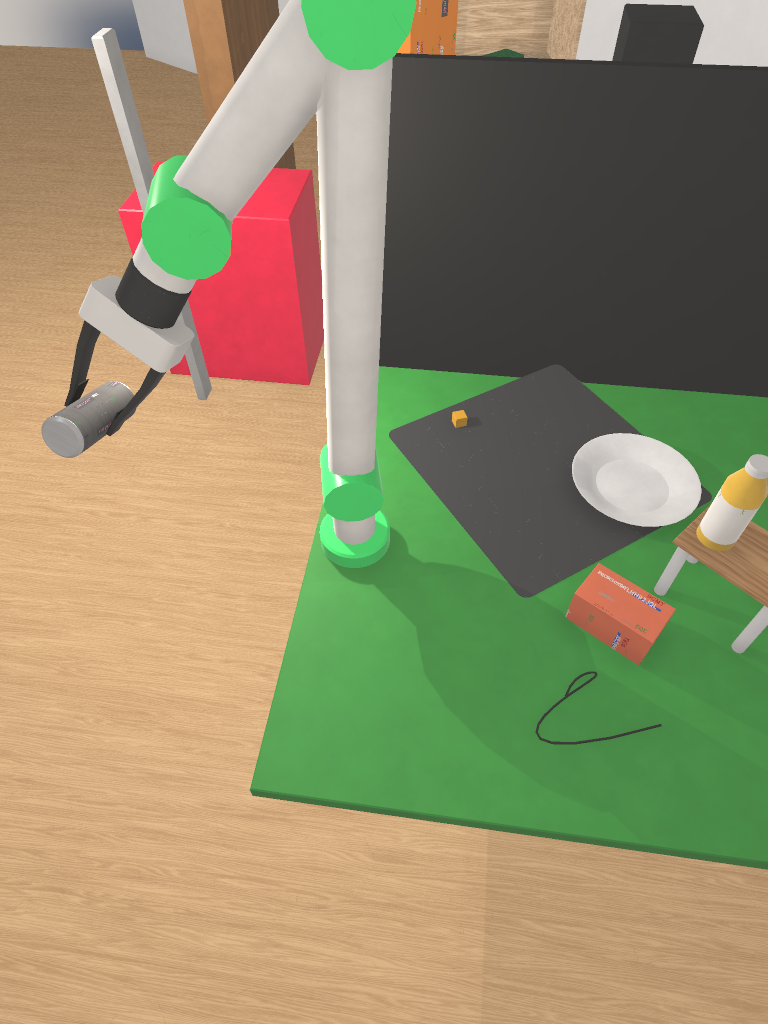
The actual distance between the can seen at (85, 419) and the bottle seen at (735, 505) is close to 0.82 m.
The actual distance between the surface at (690, 511) and the box seen at (619, 613) is close to 0.28 m.
The actual distance between the surface at (699, 345) and the surface at (70, 418) is close to 1.31 m.
The actual distance between the surface at (180, 413) and the surface at (133, 704) is close to 1.07 m.
The actual distance between the surface at (647, 595) and the surface at (583, 496) is close to 0.23 m.
The box seen at (619, 613) lies at roughly 0.92 m from the camera.
The bottle seen at (735, 505) appears at a camera distance of 0.85 m.
